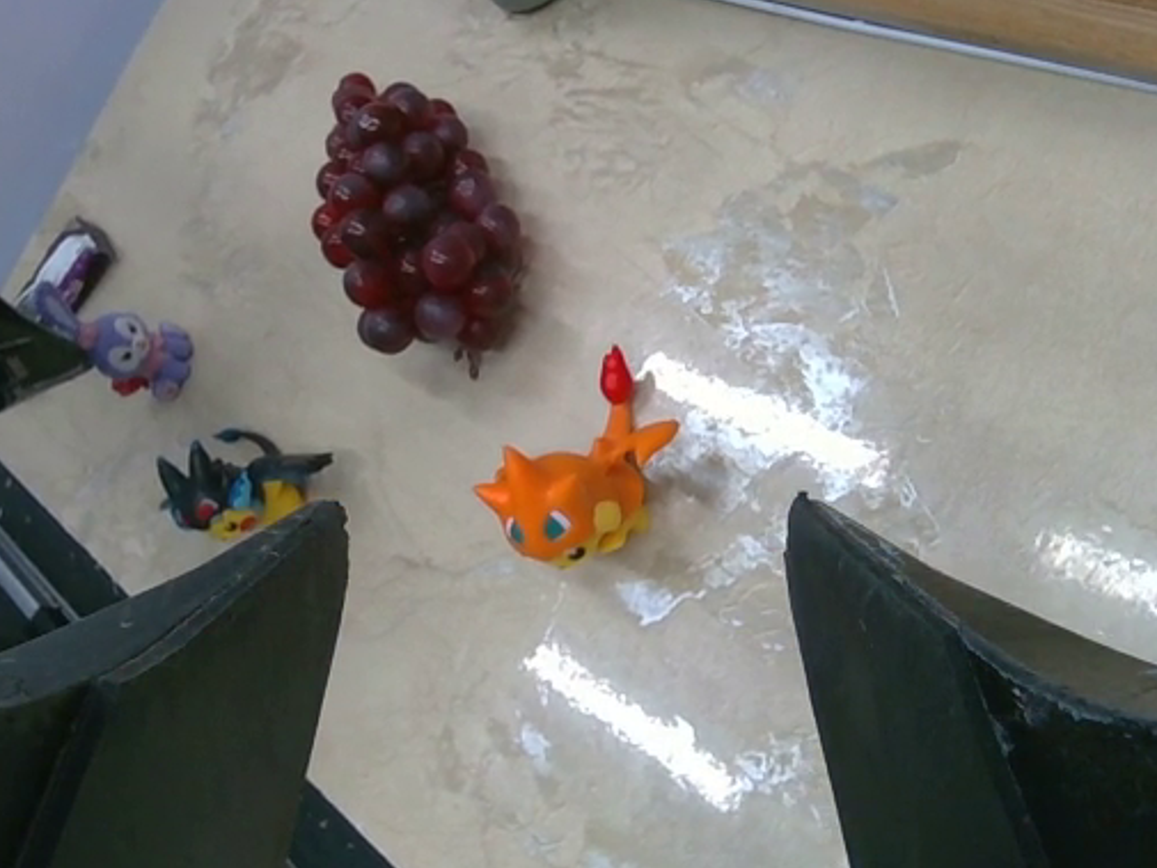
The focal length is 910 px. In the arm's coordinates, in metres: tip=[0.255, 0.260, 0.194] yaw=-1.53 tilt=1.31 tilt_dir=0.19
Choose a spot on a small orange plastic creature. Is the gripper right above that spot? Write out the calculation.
Small orange plastic creature: pixel (564, 509)
Where the gripper would land: (839, 649)
Offset right in the picture ≈ -0.067 m
Offset up in the picture ≈ 0.042 m
Picture right, in the arm's axes = (cos(yaw), sin(yaw)) = (cos(-1.53), sin(-1.53)) = (0.041, -0.999)
Picture up, in the arm's axes = (-sin(yaw), cos(yaw)) = (0.999, 0.041)
Move = offset right · picture right + offset up · picture up = -0.067 · (0.041, -0.999) + 0.042 · (0.999, 0.041) = (0.039, 0.069) m
New position = tip + move = (0.255, 0.260) + (0.039, 0.069) = (0.294, 0.329) m
Distance to move = √(0.039² + 0.069²) = 0.079 m
Lined up (within 0.02 m)? 0.079 ≥ 0.02, so no
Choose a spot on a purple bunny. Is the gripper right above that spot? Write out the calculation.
Purple bunny: pixel (136, 356)
Where the gripper would land: (839, 649)
Offset right in the picture ≈ -0.331 m
Offset up in the picture ≈ 0.167 m
Picture right, in the arm's axes = (cos(yaw), sin(yaw)) = (cos(-1.53), sin(-1.53)) = (0.041, -0.999)
Picture up, in the arm's axes = (-sin(yaw), cos(yaw)) = (0.999, 0.041)
Move = offset right · picture right + offset up · picture up = -0.331 · (0.041, -0.999) + 0.167 · (0.999, 0.041) = (0.153, 0.338) m
New position = tip + move = (0.255, 0.260) + (0.153, 0.338) = (0.408, 0.598) m
Distance to move = √(0.153² + 0.338²) = 0.371 m
Lined up (within 0.02 m)? 0.371 ≥ 0.02, so no
